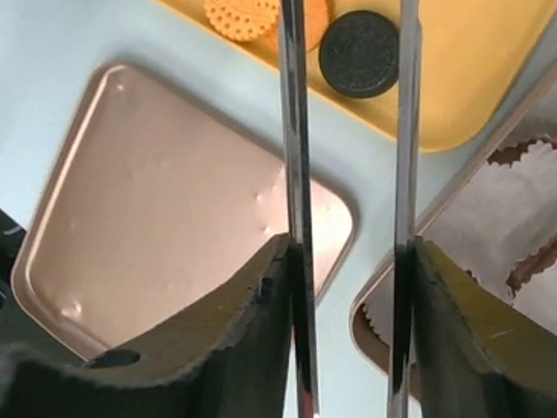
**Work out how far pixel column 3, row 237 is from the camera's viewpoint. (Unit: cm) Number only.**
43.3

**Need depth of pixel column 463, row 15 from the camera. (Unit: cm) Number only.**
29.0

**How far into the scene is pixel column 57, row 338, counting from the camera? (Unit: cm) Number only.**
41.9

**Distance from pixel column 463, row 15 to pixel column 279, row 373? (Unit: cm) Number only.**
23.7

